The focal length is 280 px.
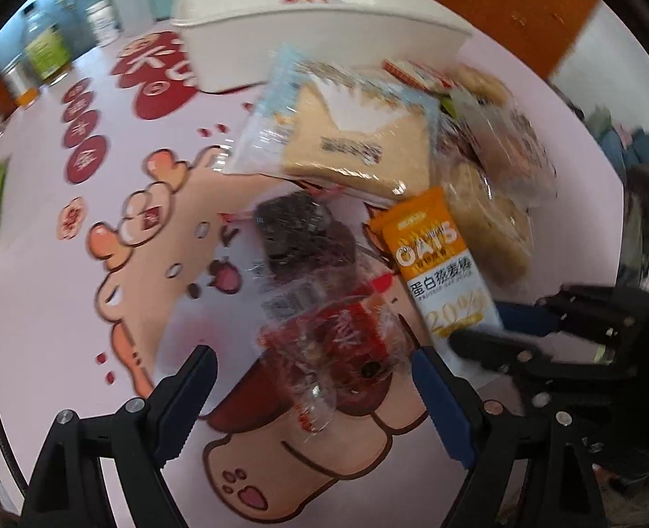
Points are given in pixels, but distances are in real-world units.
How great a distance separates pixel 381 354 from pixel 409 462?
0.272ft

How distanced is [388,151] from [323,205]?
0.188 feet

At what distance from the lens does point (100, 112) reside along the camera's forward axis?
19.4 cm

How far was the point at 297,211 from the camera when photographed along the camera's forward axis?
0.509 ft

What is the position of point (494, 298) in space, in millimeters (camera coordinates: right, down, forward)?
(126, 24, 177)

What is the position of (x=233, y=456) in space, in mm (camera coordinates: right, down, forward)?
(-50, 107, 122)

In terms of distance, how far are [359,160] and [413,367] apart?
125 millimetres

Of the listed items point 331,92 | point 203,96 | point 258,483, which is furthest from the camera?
point 203,96

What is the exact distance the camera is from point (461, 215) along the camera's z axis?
159 mm

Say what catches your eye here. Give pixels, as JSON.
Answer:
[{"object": "pink worktop", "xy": [66, 285]}]

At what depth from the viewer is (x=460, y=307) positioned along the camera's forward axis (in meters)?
0.138

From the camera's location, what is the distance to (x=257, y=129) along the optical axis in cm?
17.2

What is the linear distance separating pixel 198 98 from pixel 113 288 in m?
0.185

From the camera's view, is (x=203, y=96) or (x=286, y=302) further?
(x=203, y=96)

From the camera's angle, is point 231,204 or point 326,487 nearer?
point 326,487

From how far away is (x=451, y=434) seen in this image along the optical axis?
0.068 metres

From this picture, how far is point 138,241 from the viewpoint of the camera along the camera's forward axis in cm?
15.6

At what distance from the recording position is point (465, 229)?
162 mm
